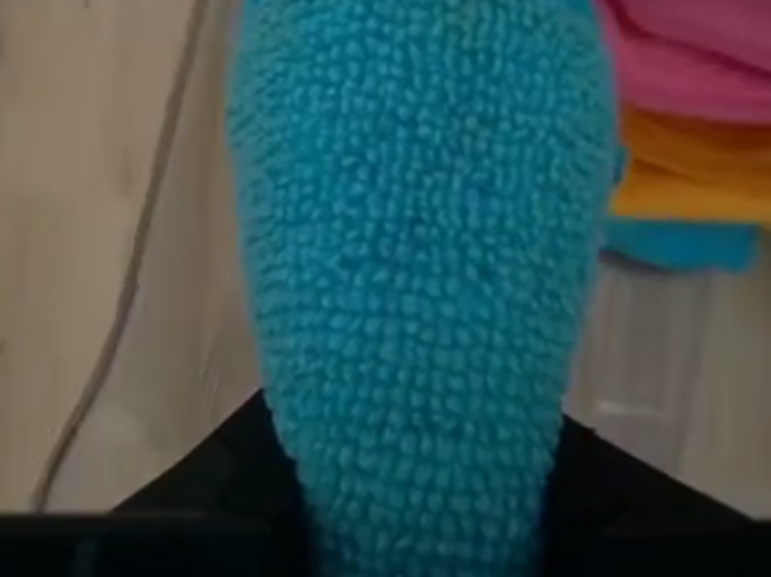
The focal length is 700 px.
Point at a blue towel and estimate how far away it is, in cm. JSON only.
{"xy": [421, 106], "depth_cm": 6.7}
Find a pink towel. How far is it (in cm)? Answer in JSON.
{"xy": [757, 41], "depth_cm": 14.1}
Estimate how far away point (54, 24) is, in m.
0.202
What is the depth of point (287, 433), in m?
0.071
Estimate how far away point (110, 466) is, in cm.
18.9
